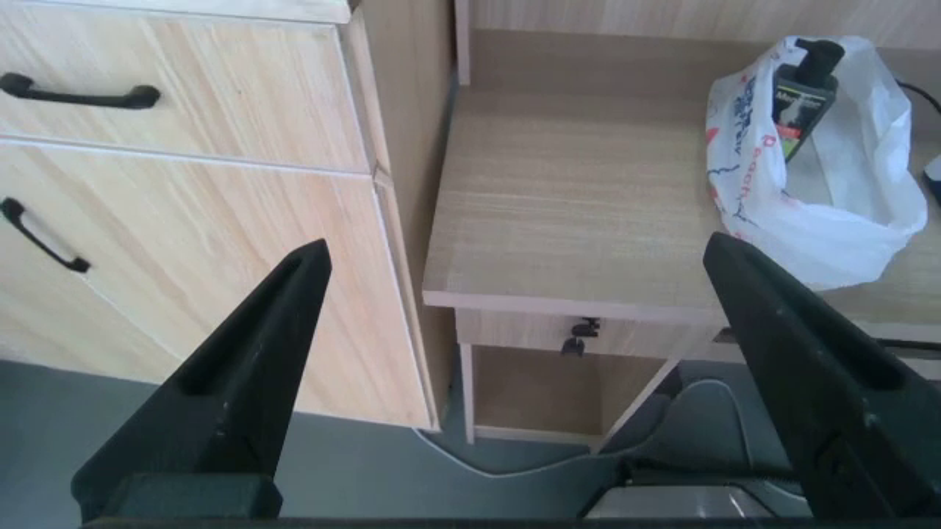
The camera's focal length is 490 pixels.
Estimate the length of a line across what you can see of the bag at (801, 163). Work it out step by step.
Real size ≈ 21.4 cm
Edges: (710, 179), (908, 146)
Apparent size = sqrt((908 - 710)^2 + (179 - 146)^2) = 201 px
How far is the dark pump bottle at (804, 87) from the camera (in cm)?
53.2
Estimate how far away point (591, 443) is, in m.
1.05
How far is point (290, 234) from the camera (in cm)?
50.6
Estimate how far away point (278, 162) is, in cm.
41.9
